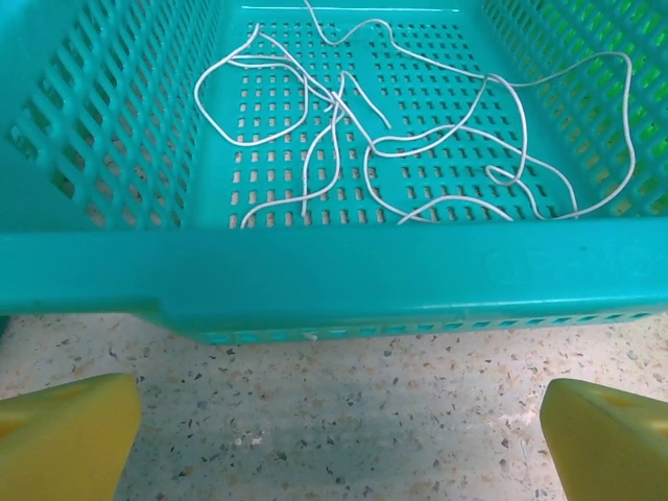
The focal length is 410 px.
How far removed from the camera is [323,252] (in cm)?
6.1

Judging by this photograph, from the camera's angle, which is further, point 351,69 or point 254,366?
point 351,69

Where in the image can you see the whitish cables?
(336, 102)

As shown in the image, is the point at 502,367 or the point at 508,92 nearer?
the point at 502,367

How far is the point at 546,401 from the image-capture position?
93 millimetres

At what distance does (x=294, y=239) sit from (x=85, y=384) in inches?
2.33

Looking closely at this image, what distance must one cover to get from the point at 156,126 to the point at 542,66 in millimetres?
226

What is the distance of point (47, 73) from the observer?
10.9 cm

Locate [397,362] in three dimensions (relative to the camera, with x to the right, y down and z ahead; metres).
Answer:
(0.025, 0.045, 0.161)

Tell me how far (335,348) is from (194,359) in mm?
55

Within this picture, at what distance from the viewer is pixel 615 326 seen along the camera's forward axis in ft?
0.576

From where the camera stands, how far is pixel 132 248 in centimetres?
5.9

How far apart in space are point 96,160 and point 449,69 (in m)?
0.237

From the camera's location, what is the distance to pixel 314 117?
242mm

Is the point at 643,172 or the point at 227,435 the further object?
the point at 643,172

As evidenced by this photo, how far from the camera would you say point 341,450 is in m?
0.141

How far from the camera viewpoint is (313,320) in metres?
0.058

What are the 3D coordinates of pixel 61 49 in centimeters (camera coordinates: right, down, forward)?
(-7.9, -5.8, 11.7)
